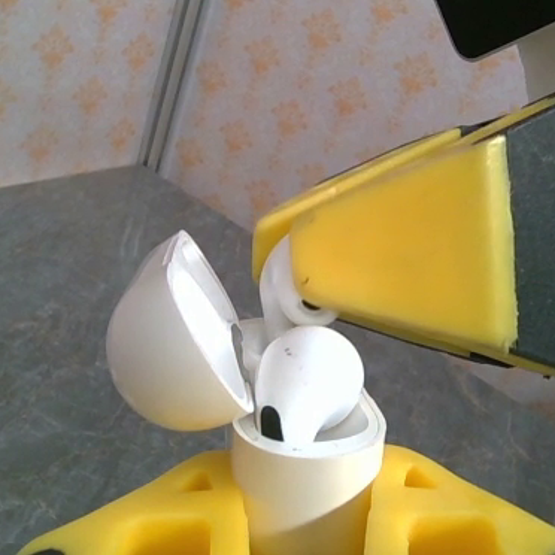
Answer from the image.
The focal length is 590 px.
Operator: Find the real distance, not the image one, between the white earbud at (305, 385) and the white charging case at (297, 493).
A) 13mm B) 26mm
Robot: A)
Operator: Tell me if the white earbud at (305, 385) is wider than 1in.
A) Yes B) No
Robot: B)
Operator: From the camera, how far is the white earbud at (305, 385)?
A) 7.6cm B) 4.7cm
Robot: A)
